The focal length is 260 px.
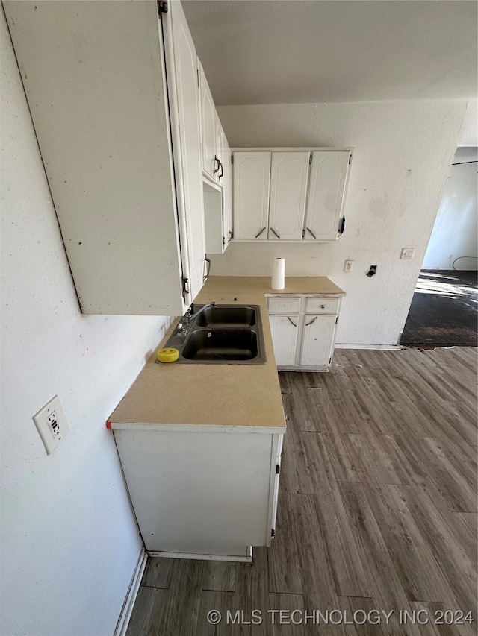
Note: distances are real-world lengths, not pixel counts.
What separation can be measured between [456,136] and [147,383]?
326 cm

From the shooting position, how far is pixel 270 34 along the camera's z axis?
1.33 metres

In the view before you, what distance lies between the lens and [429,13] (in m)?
1.20

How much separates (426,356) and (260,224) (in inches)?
95.6

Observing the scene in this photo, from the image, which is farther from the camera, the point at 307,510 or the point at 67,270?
the point at 307,510

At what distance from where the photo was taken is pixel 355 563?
1.23 metres

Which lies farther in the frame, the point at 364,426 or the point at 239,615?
the point at 364,426

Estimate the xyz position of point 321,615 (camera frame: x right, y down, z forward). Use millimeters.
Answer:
(347, 1254, 1077)

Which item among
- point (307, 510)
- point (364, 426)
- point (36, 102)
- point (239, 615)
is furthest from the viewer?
point (364, 426)

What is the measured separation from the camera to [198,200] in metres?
0.91

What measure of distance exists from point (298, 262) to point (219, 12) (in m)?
1.90

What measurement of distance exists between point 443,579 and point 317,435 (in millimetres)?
878

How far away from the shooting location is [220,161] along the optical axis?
1.49 metres

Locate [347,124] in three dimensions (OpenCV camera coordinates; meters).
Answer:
(0.98, -1.74, 2.30)

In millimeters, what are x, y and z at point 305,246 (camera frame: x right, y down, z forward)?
(700, -751, 2682)

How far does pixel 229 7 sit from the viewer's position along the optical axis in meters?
1.15

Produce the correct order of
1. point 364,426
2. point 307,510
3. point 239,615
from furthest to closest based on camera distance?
point 364,426
point 307,510
point 239,615

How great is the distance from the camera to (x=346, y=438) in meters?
1.90

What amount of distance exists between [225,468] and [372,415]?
1597 mm

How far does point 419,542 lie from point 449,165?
301cm

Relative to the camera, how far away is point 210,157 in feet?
3.94

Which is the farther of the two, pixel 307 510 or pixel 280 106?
pixel 280 106

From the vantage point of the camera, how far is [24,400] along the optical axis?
1.92 feet
